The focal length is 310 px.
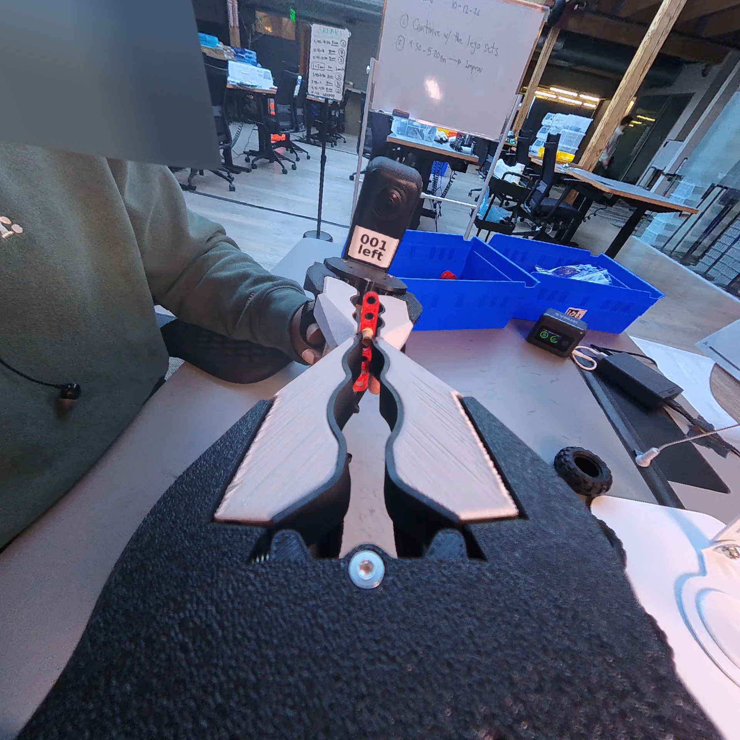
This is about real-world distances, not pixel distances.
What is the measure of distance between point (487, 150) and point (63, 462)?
309.6cm

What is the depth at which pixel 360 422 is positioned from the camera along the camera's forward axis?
0.364 meters

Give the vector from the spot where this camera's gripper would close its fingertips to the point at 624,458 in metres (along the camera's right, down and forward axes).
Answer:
(0.323, 0.126, 0.241)

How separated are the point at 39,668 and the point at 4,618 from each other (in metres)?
0.042

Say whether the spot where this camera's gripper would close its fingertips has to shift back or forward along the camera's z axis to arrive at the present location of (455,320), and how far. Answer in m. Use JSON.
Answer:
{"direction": "forward", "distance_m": 0.386}

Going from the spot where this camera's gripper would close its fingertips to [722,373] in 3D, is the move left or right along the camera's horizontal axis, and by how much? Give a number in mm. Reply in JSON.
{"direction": "right", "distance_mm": 302}

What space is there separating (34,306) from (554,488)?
334mm

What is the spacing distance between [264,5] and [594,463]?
764.5 centimetres

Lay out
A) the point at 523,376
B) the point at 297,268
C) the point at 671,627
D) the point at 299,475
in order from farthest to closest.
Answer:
1. the point at 297,268
2. the point at 523,376
3. the point at 671,627
4. the point at 299,475

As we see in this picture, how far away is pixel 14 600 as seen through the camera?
202 mm

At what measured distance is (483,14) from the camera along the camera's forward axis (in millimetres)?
1734

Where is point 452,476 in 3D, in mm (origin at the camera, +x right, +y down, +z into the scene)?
(19, 25, 72)

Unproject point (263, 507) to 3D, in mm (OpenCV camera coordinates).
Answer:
(-23, 29, 65)

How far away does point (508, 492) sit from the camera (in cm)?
6.9

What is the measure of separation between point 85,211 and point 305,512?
0.349 metres

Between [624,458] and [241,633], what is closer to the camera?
[241,633]

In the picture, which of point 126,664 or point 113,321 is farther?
point 113,321

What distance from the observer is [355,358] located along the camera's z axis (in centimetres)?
12.2

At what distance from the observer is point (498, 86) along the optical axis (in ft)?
6.315

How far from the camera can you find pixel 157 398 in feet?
1.113

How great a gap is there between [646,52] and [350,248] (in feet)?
19.913

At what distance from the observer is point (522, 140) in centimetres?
366.7

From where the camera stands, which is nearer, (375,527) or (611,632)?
(611,632)

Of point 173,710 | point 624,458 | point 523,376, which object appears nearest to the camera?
point 173,710

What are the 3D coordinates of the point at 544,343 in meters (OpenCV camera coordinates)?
(0.312, -0.047, 0.554)

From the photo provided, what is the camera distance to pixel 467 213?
4273mm

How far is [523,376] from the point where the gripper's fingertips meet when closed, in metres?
0.417
